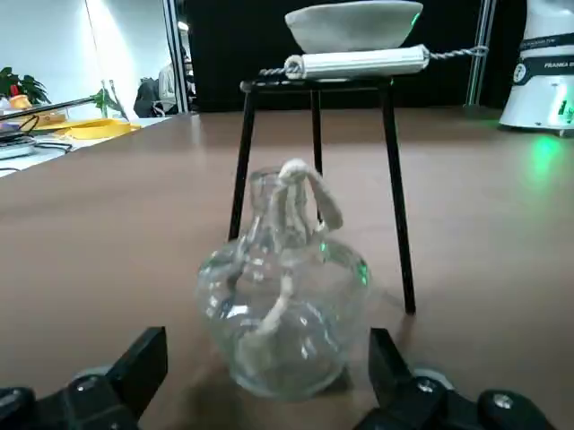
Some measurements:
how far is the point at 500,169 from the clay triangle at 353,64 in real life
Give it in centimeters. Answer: 41.5cm
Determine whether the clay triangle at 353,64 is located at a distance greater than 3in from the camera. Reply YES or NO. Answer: YES
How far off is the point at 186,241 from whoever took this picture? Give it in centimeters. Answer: 29.9cm
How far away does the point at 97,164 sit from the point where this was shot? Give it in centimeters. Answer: 59.8cm
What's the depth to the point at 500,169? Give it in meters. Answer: 0.477m
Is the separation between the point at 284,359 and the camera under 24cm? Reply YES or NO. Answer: YES
